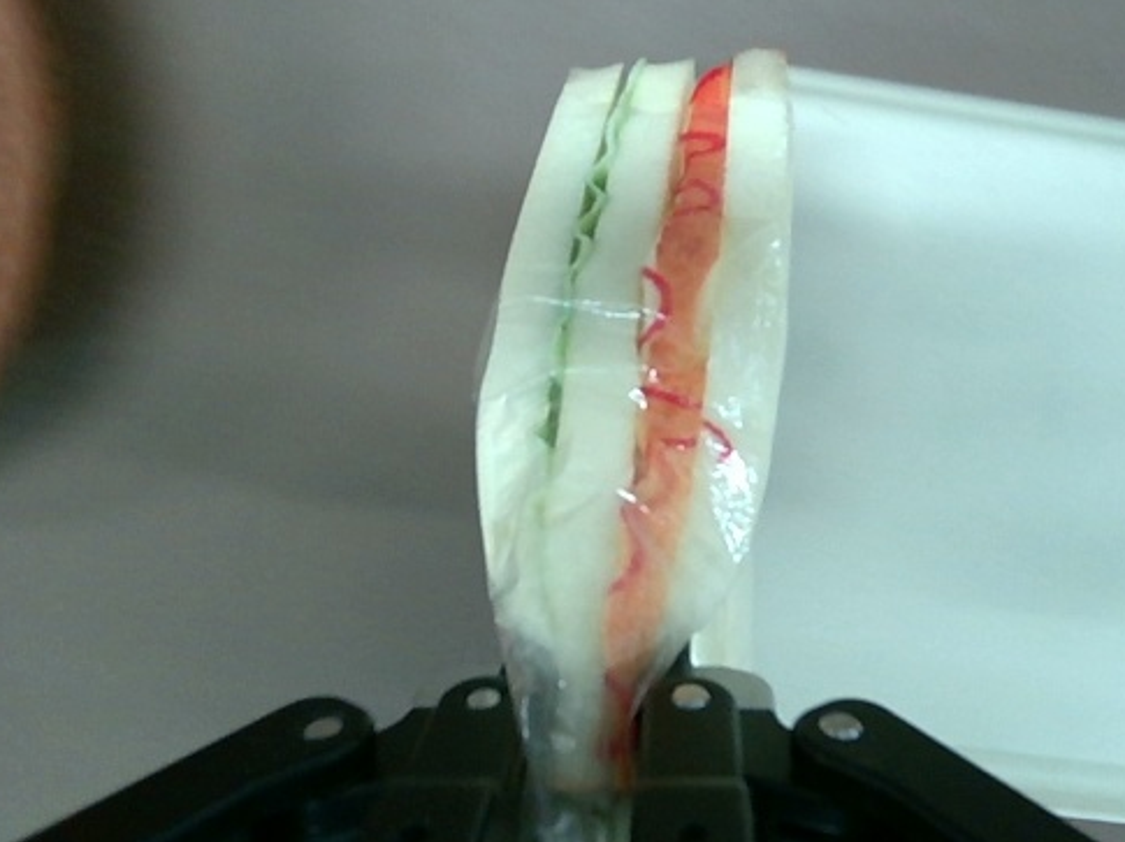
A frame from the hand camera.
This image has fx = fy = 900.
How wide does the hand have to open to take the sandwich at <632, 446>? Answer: 0.047 metres.
